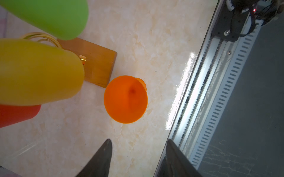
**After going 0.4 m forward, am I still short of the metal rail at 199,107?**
No.

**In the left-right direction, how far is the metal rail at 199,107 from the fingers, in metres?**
right by 0.207

